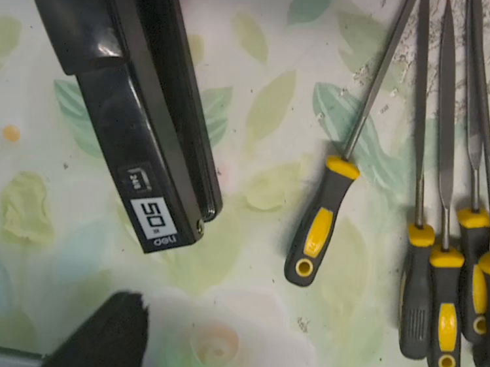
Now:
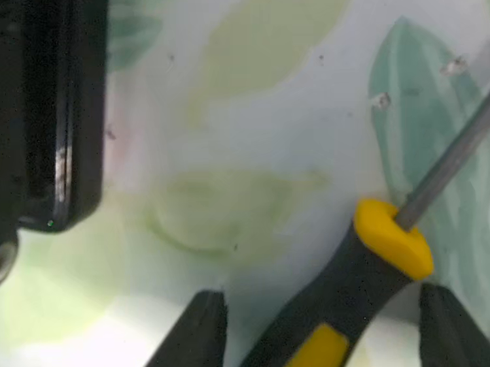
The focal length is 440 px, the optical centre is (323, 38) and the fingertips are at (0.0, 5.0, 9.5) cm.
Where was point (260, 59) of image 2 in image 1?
[269, 118]
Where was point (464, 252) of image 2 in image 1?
[376, 164]
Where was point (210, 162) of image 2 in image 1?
[262, 168]
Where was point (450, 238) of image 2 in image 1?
[368, 160]
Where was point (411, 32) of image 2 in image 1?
[322, 86]
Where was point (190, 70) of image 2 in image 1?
[243, 133]
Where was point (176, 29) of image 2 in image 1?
[234, 119]
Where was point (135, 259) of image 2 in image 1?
[243, 225]
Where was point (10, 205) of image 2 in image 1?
[198, 206]
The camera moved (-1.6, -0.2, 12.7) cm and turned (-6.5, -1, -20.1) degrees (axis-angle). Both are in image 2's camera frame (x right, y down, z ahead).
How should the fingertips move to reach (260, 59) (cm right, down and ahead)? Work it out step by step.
Match in image 1: (269, 118)
Lens distortion: small, but non-square pixels can throw off triangulation
Depth by eye ≈ 8.4 cm
Right of the camera = (x − centre x) × depth ÷ focal length = (260 − 323) × 8.4 ÷ 440 = -1.2 cm
Down from the camera = (y − centre y) × depth ÷ focal length = (59 − 38) × 8.4 ÷ 440 = 0.4 cm
Offset = (right, down, depth) − fingertips = (-1.2, 0.4, 8.4) − (0.0, 5.0, 9.5) = (-1.2, -4.6, -1.1) cm
Between the fingers? no
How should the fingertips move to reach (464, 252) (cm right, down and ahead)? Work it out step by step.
Match in image 1: (376, 164)
Lens distortion: small
Corrected for the turn = (376, 164) rotated by (6.5, 1, 20.1) degrees = (345, 124)
Parallax in y = 124 − 252 = -128 px
Pixels from centre = 124 − 38 = 86 px
Depth = (focal length × move down − pixels from centre × move ahead) ÷ parallax = (440 × (-0.2) − 86 × 12.7) ÷ (-128) = (-88 − 1092.2) ÷ (-128) = -1180.2 ÷ (-128) = 9.2 cm
Right of the camera ≈ 3.0 cm
Down from the camera ≈ 4.2 cm
Offset = (right, down, depth) − fingertips = (3.0, 4.2, 9.2) − (0.0, 5.0, 9.5) = (3.0, -0.8, -0.3) cm
Between the fingers? maybe
